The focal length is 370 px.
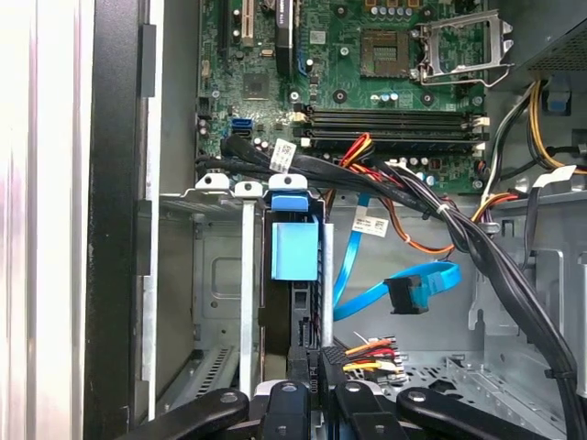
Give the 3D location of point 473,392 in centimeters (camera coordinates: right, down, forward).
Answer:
(13.1, 12.2, 25.9)

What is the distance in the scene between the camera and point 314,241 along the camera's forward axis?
16.6 centimetres

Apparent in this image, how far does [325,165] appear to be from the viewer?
23.1cm

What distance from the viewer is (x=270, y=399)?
107 millimetres

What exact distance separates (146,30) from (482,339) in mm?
340

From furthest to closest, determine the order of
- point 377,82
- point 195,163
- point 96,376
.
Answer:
1. point 377,82
2. point 195,163
3. point 96,376

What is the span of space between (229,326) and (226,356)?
0.129 ft

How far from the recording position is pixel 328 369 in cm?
13.4

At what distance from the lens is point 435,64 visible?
303 mm

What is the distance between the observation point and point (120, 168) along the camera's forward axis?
148mm

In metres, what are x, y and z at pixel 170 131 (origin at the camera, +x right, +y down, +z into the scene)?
(-0.077, -0.059, 0.231)

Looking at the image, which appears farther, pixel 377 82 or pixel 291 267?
pixel 377 82

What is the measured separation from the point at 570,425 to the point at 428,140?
209 millimetres

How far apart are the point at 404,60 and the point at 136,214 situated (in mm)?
263

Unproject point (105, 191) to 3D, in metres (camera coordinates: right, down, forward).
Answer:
(-0.076, -0.013, 0.148)

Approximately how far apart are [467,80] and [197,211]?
24.5 cm

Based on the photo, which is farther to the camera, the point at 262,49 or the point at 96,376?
the point at 262,49

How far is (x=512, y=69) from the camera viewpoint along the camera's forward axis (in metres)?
0.285

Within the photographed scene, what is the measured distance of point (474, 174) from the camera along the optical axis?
0.309 meters

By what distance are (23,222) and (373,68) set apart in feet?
1.104

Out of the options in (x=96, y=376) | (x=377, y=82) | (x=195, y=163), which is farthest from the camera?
(x=377, y=82)

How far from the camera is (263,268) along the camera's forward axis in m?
0.169
